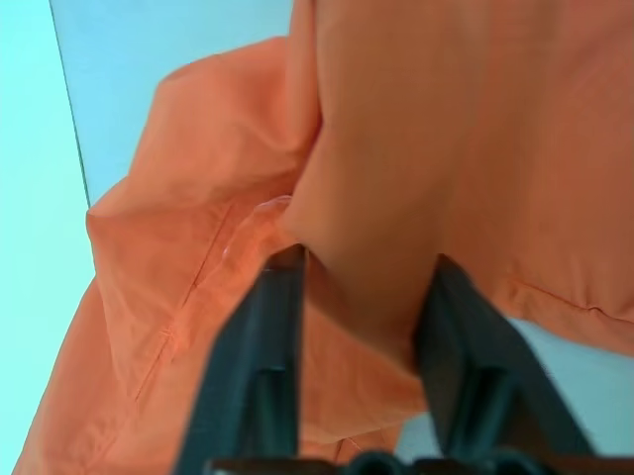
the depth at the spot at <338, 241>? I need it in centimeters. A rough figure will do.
8 centimeters.
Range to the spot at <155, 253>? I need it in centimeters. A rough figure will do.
14 centimeters.
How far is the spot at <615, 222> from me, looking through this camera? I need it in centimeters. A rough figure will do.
17 centimeters.
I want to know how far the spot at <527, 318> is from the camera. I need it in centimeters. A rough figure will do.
19 centimeters.
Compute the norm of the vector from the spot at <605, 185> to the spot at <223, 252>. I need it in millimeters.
164 millimeters.
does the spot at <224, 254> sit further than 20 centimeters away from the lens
No.
